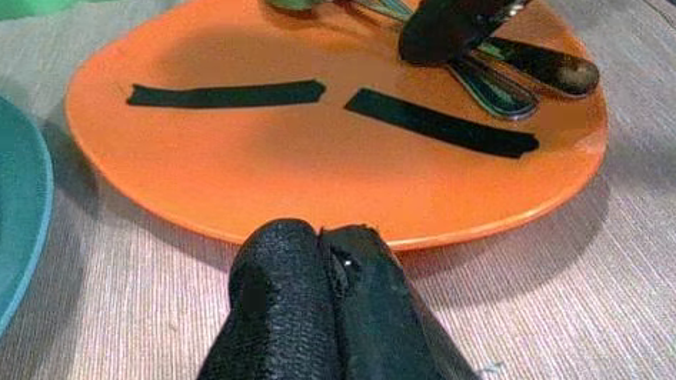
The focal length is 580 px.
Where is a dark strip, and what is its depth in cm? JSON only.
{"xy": [398, 112], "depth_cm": 24.4}
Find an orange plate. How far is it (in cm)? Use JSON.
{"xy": [219, 172], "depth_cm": 22.6}
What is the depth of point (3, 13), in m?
0.363
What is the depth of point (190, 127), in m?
0.251
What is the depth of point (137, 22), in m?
0.342
